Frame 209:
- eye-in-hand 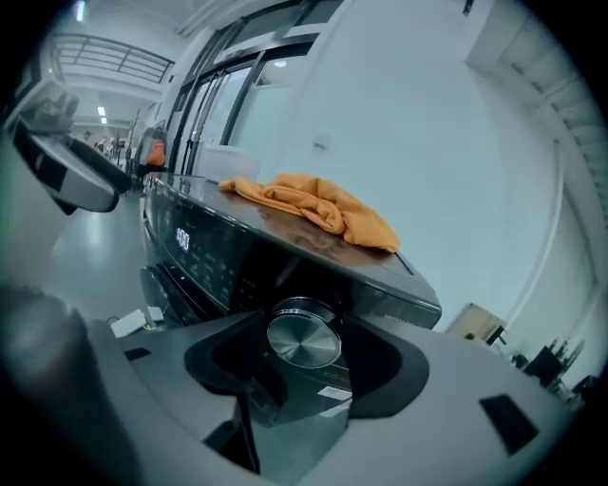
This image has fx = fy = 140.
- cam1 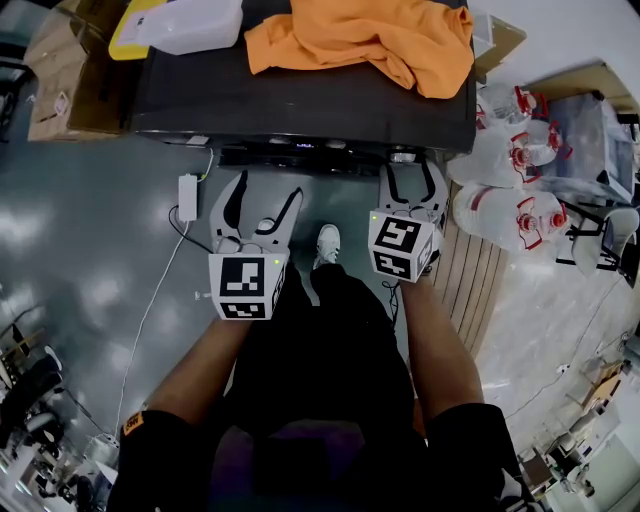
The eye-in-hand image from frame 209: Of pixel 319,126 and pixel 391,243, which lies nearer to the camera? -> Pixel 391,243 is nearer the lens.
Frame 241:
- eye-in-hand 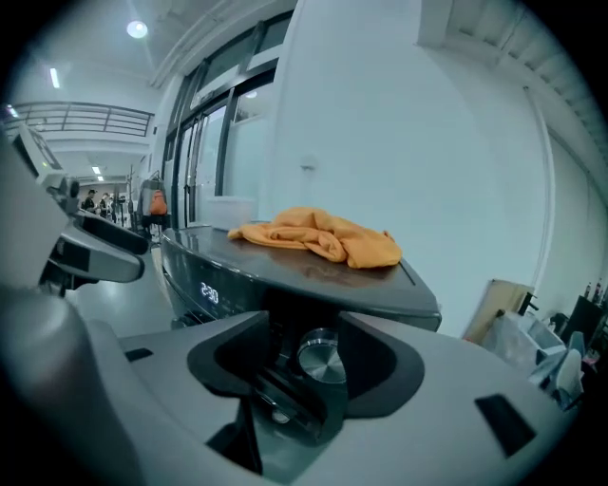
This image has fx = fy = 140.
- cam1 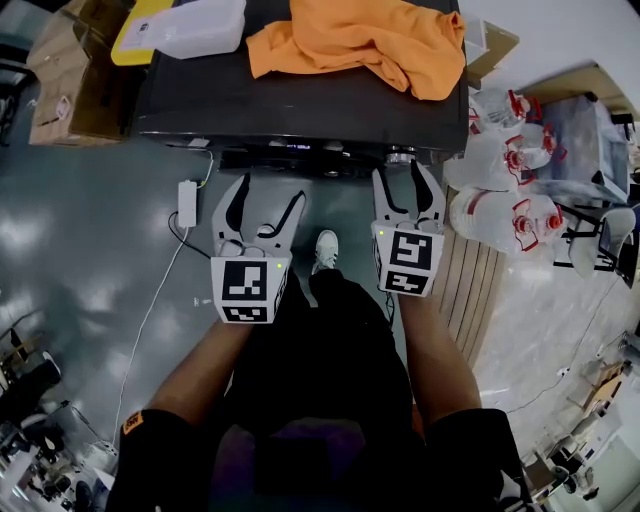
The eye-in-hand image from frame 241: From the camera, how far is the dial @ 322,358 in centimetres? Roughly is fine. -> Close to 11cm.
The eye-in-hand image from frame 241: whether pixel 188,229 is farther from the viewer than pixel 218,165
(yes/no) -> No
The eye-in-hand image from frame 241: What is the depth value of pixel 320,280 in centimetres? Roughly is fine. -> 16cm, roughly.
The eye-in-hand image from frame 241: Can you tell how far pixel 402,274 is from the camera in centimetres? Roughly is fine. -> About 19cm from the camera.
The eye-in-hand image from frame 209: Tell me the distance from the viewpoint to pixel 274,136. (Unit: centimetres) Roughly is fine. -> The camera is 88cm from pixel 274,136.
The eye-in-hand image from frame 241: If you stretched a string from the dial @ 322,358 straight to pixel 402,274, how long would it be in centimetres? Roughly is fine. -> Just about 16cm.
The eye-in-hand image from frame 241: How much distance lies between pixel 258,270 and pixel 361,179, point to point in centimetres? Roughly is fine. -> That's roughly 81cm.
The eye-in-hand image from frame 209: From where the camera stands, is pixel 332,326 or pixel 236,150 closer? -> Closer: pixel 332,326
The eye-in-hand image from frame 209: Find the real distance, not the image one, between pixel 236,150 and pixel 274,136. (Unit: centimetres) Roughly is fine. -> It's about 81cm.
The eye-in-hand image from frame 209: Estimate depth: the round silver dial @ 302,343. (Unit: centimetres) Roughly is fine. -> Looks like 10cm.
